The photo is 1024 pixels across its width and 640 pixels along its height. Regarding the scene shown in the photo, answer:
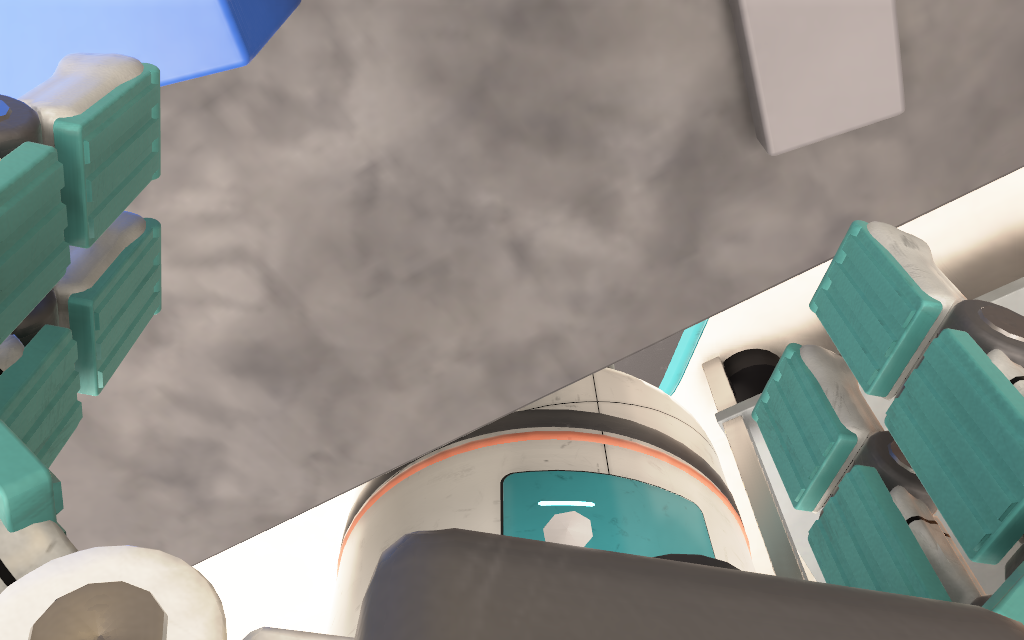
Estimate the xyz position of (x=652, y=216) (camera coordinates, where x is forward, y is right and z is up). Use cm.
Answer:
(26.5, 4.6, 3.4)

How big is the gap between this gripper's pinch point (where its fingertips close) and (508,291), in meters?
0.131

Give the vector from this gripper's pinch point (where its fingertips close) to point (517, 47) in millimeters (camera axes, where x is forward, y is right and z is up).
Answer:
(84, 4, 69)

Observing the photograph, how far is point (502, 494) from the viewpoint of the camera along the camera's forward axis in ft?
1.502

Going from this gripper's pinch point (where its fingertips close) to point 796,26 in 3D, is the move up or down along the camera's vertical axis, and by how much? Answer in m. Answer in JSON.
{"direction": "up", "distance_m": 0.069}

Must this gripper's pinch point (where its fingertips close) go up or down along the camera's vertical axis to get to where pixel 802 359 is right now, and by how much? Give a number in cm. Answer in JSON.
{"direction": "down", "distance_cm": 1.8}

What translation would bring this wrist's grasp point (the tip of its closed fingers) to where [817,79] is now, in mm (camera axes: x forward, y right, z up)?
(76, 88, 57)

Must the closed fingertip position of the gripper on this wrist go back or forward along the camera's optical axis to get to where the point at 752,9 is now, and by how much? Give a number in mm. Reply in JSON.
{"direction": "forward", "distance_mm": 65}

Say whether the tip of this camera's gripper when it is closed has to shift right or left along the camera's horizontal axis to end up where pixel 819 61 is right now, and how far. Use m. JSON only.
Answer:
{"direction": "right", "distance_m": 0.088}

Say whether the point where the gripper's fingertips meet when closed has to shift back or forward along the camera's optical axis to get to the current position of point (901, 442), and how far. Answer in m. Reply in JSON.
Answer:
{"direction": "back", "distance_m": 0.027}

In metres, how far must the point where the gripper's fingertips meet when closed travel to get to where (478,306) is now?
0.135

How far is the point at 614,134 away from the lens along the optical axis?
0.249m

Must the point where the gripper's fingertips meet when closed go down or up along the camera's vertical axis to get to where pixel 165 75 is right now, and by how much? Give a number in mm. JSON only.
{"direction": "up", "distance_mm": 43}

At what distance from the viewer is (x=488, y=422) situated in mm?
314

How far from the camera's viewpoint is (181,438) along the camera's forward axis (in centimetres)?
31.6

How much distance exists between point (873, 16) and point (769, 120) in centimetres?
3.7

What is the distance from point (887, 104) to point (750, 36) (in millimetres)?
46

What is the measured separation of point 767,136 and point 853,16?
3.8 cm

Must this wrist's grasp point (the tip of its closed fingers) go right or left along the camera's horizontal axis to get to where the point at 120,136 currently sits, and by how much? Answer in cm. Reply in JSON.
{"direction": "left", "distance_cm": 5.5}

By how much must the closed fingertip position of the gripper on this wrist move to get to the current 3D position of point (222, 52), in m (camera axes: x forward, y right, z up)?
(0.025, -0.060, 0.047)
